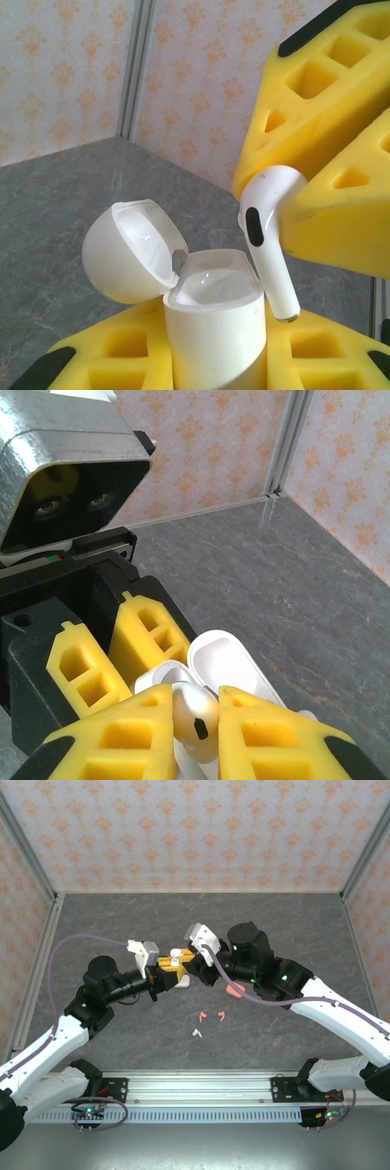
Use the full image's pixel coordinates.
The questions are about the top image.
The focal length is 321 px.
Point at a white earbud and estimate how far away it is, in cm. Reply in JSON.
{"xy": [269, 236], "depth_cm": 6.4}
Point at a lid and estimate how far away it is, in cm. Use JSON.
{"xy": [133, 252], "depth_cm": 5.7}
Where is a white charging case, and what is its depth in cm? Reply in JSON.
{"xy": [212, 325], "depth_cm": 5.7}
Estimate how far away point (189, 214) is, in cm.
64.6
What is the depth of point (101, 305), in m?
0.41
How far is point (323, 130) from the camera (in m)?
0.08
